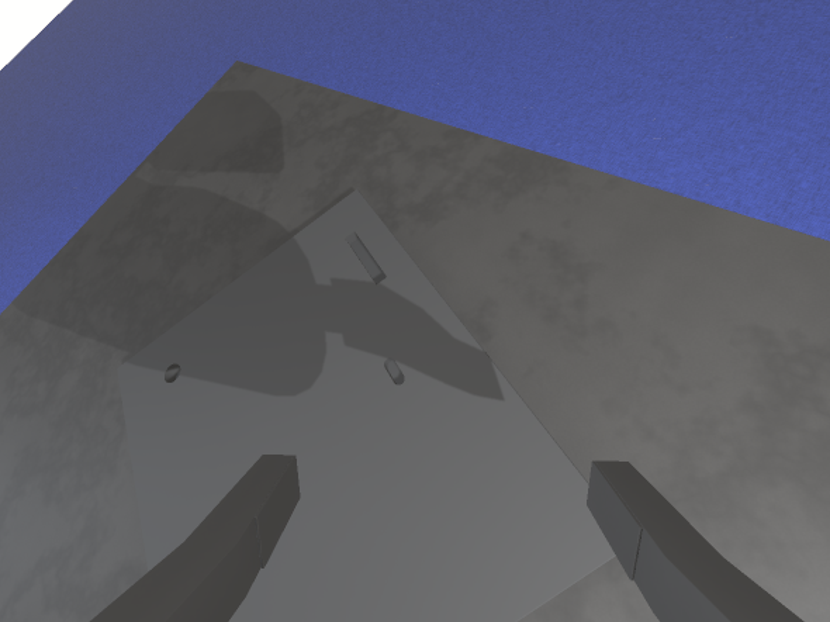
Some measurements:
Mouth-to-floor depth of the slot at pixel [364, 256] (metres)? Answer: 0.006
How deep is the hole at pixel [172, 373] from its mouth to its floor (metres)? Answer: 0.007
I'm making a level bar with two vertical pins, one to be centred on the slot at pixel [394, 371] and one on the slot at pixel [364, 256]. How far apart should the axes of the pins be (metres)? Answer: 0.069
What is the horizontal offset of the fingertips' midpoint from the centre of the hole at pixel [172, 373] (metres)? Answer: 0.182
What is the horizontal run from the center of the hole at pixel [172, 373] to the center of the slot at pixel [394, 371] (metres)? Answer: 0.139
